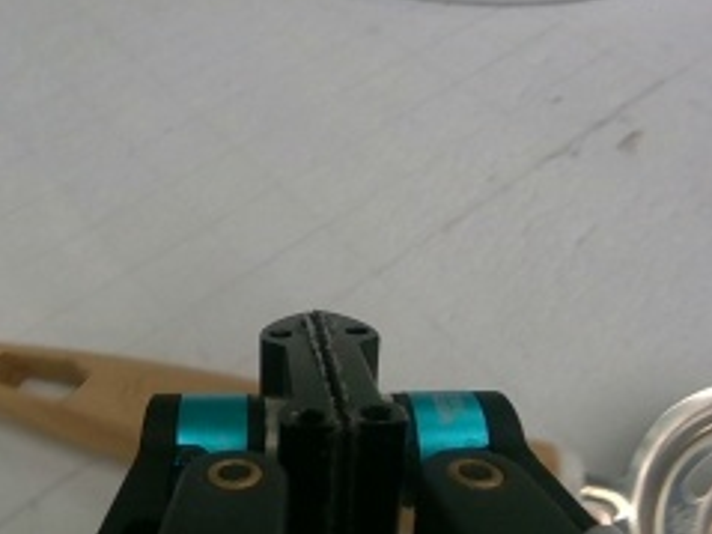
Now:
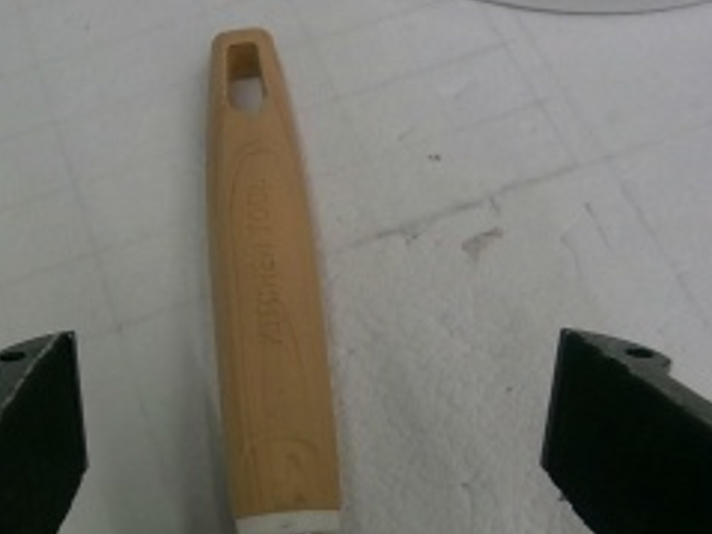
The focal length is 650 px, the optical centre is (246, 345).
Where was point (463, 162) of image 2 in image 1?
[580, 98]
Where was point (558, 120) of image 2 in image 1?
[630, 58]
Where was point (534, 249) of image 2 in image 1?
[672, 136]
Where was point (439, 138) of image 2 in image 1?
[552, 88]
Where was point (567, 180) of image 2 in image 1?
[664, 90]
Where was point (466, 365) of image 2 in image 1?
[678, 222]
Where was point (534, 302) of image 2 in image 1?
[699, 169]
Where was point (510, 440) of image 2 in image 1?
out of view
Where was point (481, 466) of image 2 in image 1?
out of view
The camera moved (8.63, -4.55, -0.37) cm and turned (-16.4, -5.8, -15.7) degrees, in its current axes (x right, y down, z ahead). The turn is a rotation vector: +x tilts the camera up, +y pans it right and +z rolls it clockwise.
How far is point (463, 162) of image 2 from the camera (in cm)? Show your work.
Same point in image 1: (580, 98)
Lens distortion: small
Corrected for the turn = (580, 98) rotated by (16.4, 5.8, 15.7) degrees = (826, -32)
Shift in x = 826 - 463 = 363 px
Pixels from centre = 826 - 246 = 580 px
Depth = (focal length * move right - pixels from centre * move ahead) / shift = (650 * 8.63 - 580 * (-0.37)) / 363 = (5609.5 - (-214.6)) / 363 = 5824.1 / 363 = 16.0 cm
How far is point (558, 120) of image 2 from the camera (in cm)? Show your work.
Same point in image 1: (630, 58)
Lens distortion: small
Corrected for the turn = (630, 58) rotated by (16.4, 5.8, 15.7) degrees = (916, -71)
Shift in x = 916 - 558 = 358 px
Pixels from centre = 916 - 246 = 670 px
Depth = (focal length * move right - pixels from centre * move ahead) / shift = (650 * 8.63 - 670 * (-0.37)) / 358 = (5609.5 - (-247.9)) / 358 = 5857.4 / 358 = 16.4 cm
